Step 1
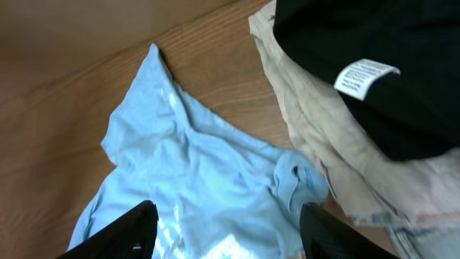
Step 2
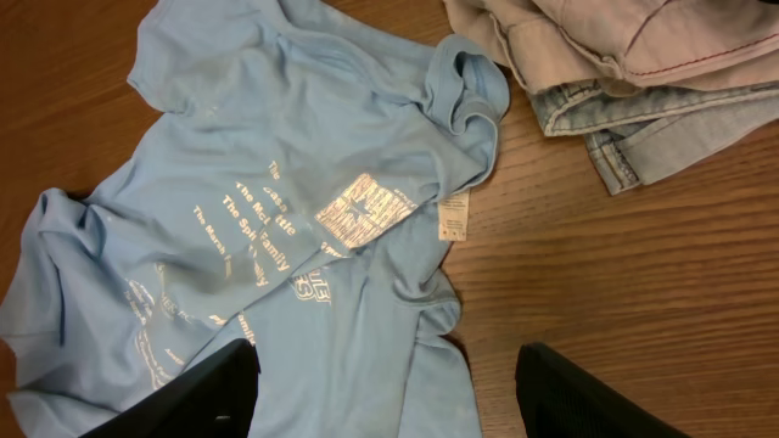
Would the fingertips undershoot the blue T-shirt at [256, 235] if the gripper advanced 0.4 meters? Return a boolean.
false
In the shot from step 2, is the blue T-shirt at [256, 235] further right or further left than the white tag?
left
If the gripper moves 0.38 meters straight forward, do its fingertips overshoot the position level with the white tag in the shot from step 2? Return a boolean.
true
